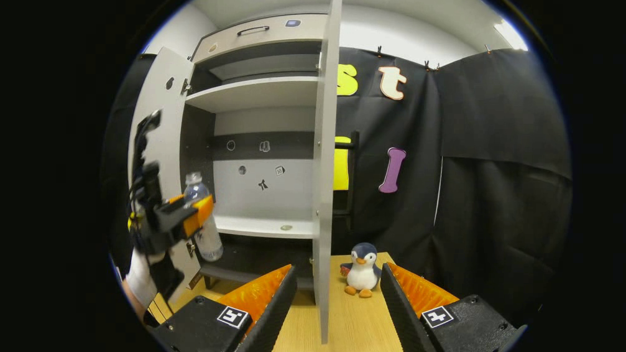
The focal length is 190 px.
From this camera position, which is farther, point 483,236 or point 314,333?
point 483,236

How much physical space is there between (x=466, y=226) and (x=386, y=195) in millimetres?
508

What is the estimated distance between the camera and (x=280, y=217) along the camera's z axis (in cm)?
62.7

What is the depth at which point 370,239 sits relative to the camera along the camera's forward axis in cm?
100.3

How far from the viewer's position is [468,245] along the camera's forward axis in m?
0.65

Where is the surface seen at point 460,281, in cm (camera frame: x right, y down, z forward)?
(81.7, 63.3, 61.6)

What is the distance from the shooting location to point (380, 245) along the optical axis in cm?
100.8

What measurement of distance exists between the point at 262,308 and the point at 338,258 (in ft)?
2.75

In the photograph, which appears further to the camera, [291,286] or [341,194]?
[341,194]

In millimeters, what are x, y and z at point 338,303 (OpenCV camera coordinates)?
(75, 491, 497)

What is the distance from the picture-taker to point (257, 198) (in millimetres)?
794

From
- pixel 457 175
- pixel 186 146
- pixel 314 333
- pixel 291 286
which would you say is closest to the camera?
pixel 291 286

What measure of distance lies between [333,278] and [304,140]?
64.9cm

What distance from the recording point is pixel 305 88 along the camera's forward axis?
489 millimetres

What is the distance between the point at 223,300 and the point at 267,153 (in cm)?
73.4

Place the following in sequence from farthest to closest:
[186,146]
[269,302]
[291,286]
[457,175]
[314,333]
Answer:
[457,175]
[186,146]
[314,333]
[291,286]
[269,302]

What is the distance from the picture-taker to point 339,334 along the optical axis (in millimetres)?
341

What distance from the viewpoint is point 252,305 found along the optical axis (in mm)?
78

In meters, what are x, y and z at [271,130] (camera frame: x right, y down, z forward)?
(-0.178, -0.222, 0.759)

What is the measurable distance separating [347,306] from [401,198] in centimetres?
72.6

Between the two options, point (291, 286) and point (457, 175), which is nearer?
point (291, 286)

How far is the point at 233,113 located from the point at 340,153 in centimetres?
57.6

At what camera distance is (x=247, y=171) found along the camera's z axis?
2.574ft
